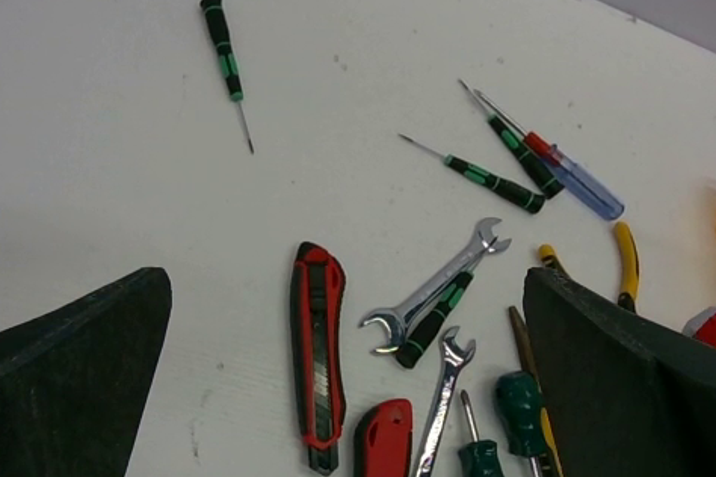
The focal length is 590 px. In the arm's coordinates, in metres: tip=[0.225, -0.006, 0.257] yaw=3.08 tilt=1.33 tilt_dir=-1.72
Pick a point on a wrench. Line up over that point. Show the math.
Wrench: pixel (456, 358)
Where the gripper would land: (218, 406)
Offset right in the image ≈ 0.177 m
Offset up in the image ≈ 0.042 m
Image right, in the arm's axes = (cos(yaw), sin(yaw)) = (cos(3.08), sin(3.08)) = (-0.998, 0.062)
Image up, in the arm's axes = (-sin(yaw), cos(yaw)) = (-0.062, -0.998)
Move = offset right * image right + offset up * image up = 0.177 * (-0.998, 0.062) + 0.042 * (-0.062, -0.998) = (-0.179, -0.031) m
Target = tip + move = (0.225, -0.006) + (-0.179, -0.031) = (0.046, -0.037) m
Distance to move = sqrt((-0.179)^2 + (-0.031)^2) = 0.182 m
Lined up to begin with (within 0.02 m)? 0.182 >= 0.02, so no
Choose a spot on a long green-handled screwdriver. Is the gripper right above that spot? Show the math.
Long green-handled screwdriver: pixel (512, 192)
Where the gripper would land: (218, 406)
Offset right in the image ≈ 0.240 m
Offset up in the image ≈ 0.192 m
Image right, in the arm's axes = (cos(yaw), sin(yaw)) = (cos(3.08), sin(3.08)) = (-0.998, 0.062)
Image up, in the arm's axes = (-sin(yaw), cos(yaw)) = (-0.062, -0.998)
Move = offset right * image right + offset up * image up = 0.240 * (-0.998, 0.062) + 0.192 * (-0.062, -0.998) = (-0.251, -0.177) m
Target = tip + move = (0.225, -0.006) + (-0.251, -0.177) = (-0.026, -0.183) m
Distance to move = sqrt((-0.251)^2 + (-0.177)^2) = 0.307 m
Lined up (within 0.02 m)? 0.307 >= 0.02, so no
